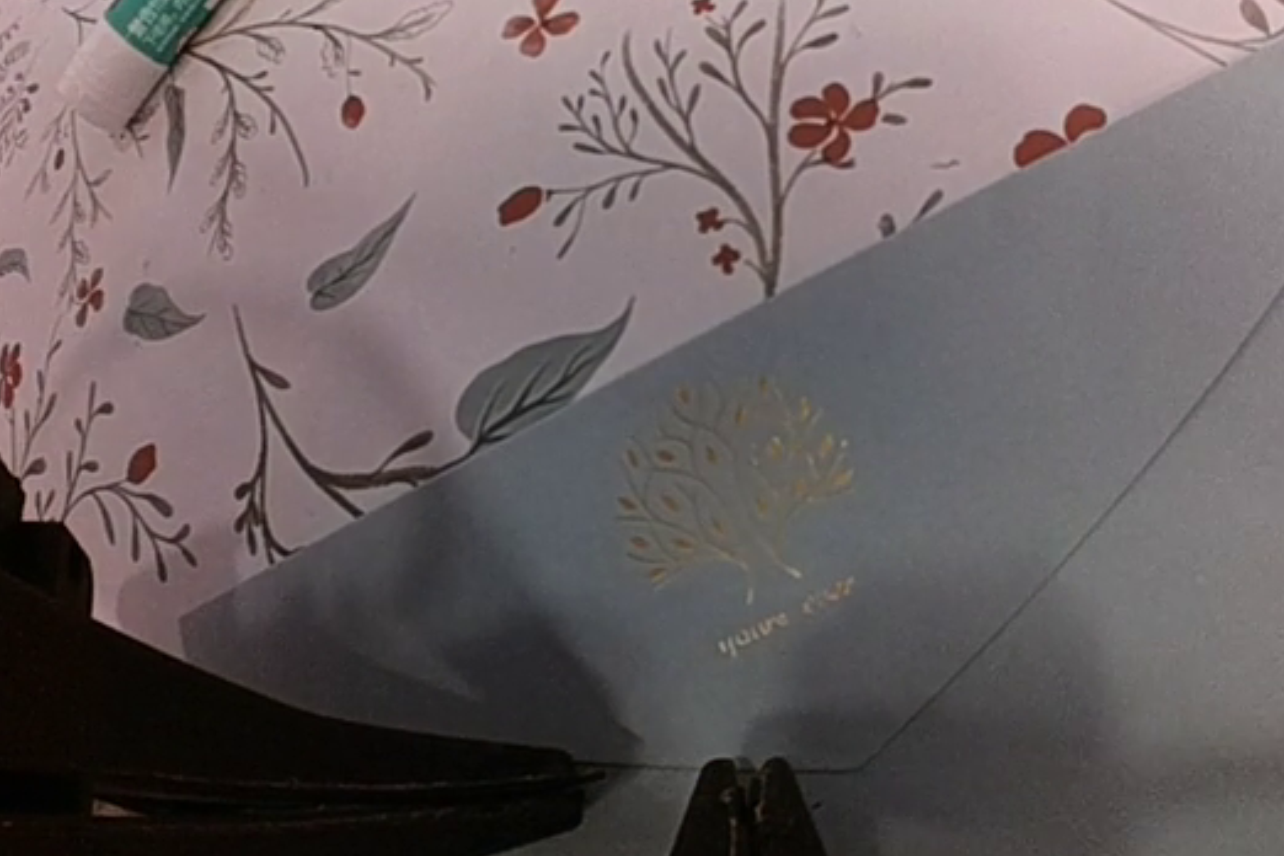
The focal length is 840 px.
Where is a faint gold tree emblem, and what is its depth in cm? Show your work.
Position in the image: (729, 466)
Endpoints: (677, 577), (781, 390)
Size in the image = √((781 − 677)² + (577 − 390)²) = 214 px
Actual size ≈ 2.8 cm
Depth = focal length × actual size / size in the image = 840 × 2.8 / 214 = 11.0 cm
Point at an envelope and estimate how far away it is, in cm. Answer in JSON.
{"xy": [1085, 525], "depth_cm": 9.2}
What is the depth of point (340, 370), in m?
0.131
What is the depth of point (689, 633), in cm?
10.3
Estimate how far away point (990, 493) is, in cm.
9.7
